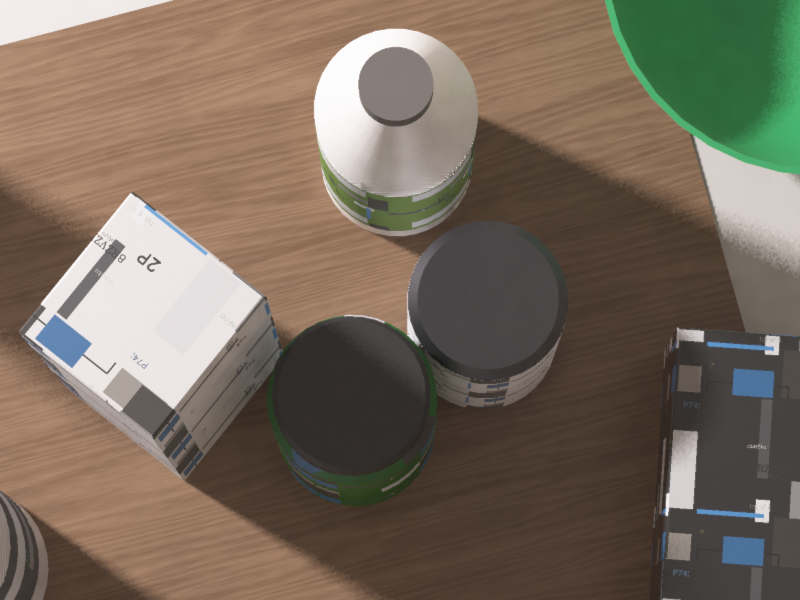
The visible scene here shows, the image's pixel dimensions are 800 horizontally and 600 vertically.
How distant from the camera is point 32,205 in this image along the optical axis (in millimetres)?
1564

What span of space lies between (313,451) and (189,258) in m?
0.101

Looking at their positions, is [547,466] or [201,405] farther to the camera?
[547,466]

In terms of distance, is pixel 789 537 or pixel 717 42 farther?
pixel 717 42

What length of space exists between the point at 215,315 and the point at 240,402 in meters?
0.173

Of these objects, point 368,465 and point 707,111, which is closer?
point 368,465

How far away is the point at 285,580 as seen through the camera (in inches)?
60.68

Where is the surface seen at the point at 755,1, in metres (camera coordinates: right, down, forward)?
(0.159, -0.134, 1.572)

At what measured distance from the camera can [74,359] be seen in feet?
4.455

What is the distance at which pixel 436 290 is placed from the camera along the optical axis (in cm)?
143.5

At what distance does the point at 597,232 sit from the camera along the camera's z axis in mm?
1562

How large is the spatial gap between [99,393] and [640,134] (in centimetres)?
32.7

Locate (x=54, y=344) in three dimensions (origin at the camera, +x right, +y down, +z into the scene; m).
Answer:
(-0.134, 0.017, 1.359)

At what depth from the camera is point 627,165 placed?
1.566 m

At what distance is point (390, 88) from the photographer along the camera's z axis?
1391mm

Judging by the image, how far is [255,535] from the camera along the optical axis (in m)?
1.544

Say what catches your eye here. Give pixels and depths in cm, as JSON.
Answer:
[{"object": "jar", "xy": [353, 409], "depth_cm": 141.1}, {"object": "bottle", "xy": [396, 131], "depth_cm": 141.1}]

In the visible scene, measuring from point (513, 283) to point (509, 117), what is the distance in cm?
15.3
